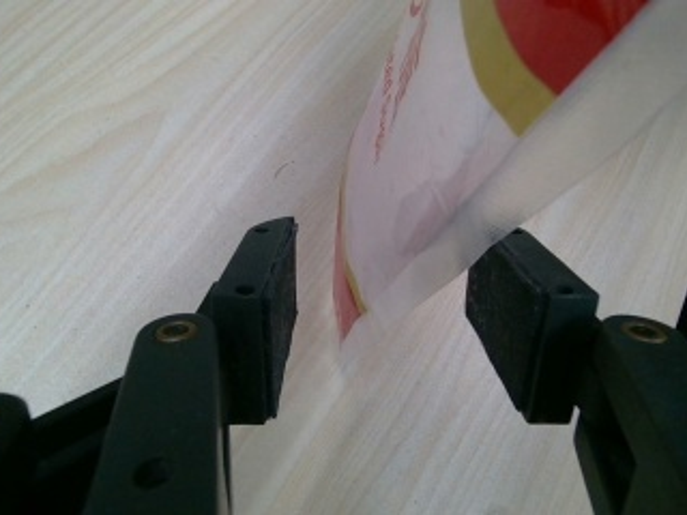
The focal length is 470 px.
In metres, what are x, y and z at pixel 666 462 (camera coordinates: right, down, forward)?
(0.037, 0.023, 0.052)

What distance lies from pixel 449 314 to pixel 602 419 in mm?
113

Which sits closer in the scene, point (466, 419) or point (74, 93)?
point (466, 419)

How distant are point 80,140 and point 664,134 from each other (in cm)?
28.1

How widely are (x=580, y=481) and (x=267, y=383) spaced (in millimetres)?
143

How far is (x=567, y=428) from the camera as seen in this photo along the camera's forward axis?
0.175 meters

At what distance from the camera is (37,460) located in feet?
0.212

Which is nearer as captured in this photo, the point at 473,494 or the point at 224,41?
the point at 473,494

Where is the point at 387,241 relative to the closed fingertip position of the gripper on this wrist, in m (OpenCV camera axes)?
(-0.002, -0.006, -0.001)

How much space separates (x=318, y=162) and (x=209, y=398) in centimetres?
15.6

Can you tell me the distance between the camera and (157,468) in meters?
0.054

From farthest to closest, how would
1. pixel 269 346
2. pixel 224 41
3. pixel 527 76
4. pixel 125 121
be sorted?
pixel 224 41
pixel 125 121
pixel 269 346
pixel 527 76

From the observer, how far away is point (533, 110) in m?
0.060

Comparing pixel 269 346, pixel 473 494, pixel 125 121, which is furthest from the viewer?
pixel 125 121

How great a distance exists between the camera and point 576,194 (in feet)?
0.711

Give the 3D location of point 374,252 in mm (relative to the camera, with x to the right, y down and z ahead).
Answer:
(8, -1, 122)

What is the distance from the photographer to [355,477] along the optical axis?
0.526 feet

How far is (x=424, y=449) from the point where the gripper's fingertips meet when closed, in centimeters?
8.8

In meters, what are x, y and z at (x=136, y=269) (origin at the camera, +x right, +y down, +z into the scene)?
(-0.079, 0.004, 0.179)

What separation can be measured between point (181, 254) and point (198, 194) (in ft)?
0.089

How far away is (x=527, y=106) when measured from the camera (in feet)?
0.199

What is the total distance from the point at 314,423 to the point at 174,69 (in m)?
0.168

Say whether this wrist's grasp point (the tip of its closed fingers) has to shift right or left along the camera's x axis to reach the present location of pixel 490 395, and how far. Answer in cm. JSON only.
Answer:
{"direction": "right", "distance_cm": 4.4}

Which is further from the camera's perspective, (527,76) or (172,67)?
(172,67)

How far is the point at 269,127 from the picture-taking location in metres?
0.209

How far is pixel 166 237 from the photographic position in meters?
0.185

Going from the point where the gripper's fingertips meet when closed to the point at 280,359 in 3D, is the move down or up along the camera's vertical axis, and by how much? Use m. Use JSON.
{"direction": "down", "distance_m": 0.018}
